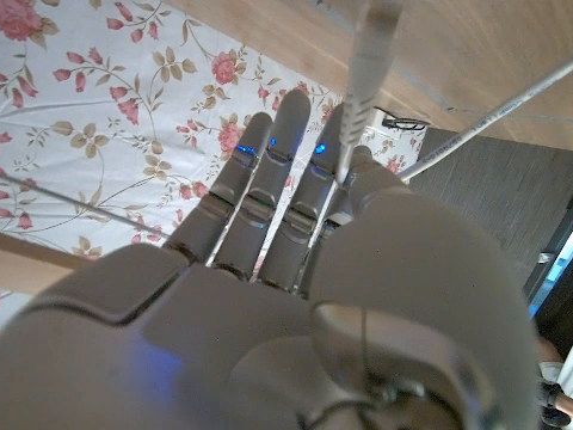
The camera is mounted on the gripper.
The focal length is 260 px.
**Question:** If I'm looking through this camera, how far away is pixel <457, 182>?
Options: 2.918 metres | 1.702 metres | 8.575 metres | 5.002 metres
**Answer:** 1.702 metres

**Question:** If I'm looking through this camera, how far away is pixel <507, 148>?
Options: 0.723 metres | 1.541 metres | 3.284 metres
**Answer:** 1.541 metres

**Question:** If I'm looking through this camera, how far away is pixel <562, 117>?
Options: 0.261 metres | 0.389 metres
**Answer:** 0.389 metres

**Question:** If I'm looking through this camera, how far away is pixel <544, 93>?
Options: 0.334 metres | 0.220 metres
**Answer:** 0.334 metres

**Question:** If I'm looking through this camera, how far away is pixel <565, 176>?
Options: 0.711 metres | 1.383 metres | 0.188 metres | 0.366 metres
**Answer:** 1.383 metres

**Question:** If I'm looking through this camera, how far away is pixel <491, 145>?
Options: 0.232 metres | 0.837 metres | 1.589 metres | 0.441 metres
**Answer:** 1.589 metres

